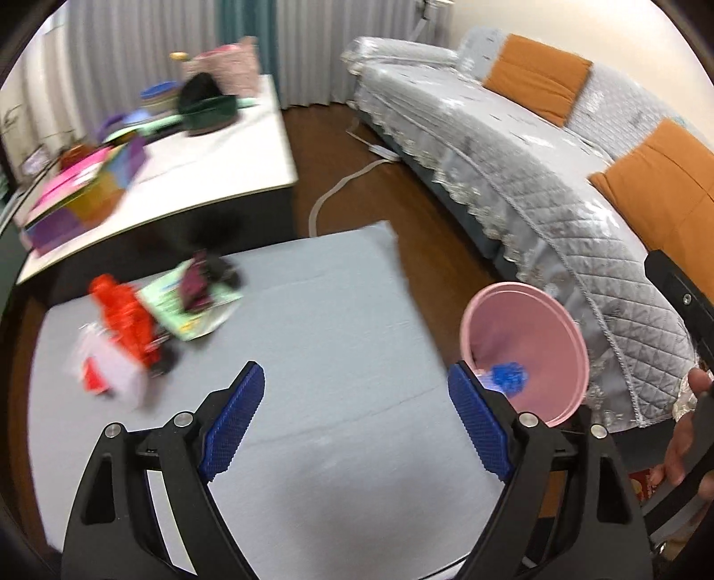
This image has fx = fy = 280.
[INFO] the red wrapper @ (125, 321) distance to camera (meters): 0.241
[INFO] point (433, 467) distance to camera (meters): 0.226
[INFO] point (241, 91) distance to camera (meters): 0.587
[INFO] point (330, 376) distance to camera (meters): 0.282
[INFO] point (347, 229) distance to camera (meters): 0.875
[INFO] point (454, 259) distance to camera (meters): 0.825
